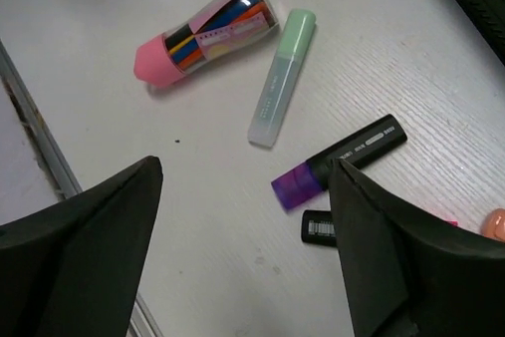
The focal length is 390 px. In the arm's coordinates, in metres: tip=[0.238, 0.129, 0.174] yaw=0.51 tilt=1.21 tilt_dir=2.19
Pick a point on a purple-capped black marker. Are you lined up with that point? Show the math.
Purple-capped black marker: at (371, 143)
Spot straight below the gripper: (313, 206)
Gap right in the picture ≈ 0.045 m
Gap up in the picture ≈ 0.044 m
Picture right, in the arm's axes = (cos(yaw), sin(yaw)) = (cos(0.51), sin(0.51)) = (0.873, 0.488)
Picture up, in the arm's axes = (-sin(yaw), cos(yaw)) = (-0.488, 0.873)
Move = gap right · picture right + gap up · picture up = 0.045 · (0.873, 0.488) + 0.044 · (-0.488, 0.873) = (0.018, 0.060) m
Target = tip + move = (0.238, 0.129) + (0.018, 0.060) = (0.256, 0.189) m
Length of the move = √(0.018² + 0.060²) = 0.063 m
Lined up (within 0.02 m)? 0.063 ≥ 0.02, so no
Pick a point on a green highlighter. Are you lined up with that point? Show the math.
Green highlighter: at (302, 20)
Spot straight below the gripper: (313, 206)
Gap right in the picture ≈ -0.001 m
Gap up in the picture ≈ 0.150 m
Picture right, in the arm's axes = (cos(yaw), sin(yaw)) = (cos(0.51), sin(0.51)) = (0.873, 0.488)
Picture up, in the arm's axes = (-sin(yaw), cos(yaw)) = (-0.488, 0.873)
Move = gap right · picture right + gap up · picture up = -0.001 · (0.873, 0.488) + 0.150 · (-0.488, 0.873) = (-0.074, 0.130) m
Target = tip + move = (0.238, 0.129) + (-0.074, 0.130) = (0.164, 0.259) m
Length of the move = √((-0.074)² + 0.130²) = 0.150 m
Lined up (within 0.02 m)? 0.150 ≥ 0.02, so no
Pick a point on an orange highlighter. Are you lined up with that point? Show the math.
Orange highlighter: at (503, 226)
Spot straight below the gripper: (313, 206)
Gap right in the picture ≈ 0.122 m
Gap up in the picture ≈ -0.017 m
Picture right, in the arm's axes = (cos(yaw), sin(yaw)) = (cos(0.51), sin(0.51)) = (0.873, 0.488)
Picture up, in the arm's axes = (-sin(yaw), cos(yaw)) = (-0.488, 0.873)
Move = gap right · picture right + gap up · picture up = 0.122 · (0.873, 0.488) + (-0.017) · (-0.488, 0.873) = (0.115, 0.045) m
Target = tip + move = (0.238, 0.129) + (0.115, 0.045) = (0.353, 0.174) m
Length of the move = √(0.115² + 0.045²) = 0.123 m
Lined up (within 0.02 m)? 0.123 ≥ 0.02, so no
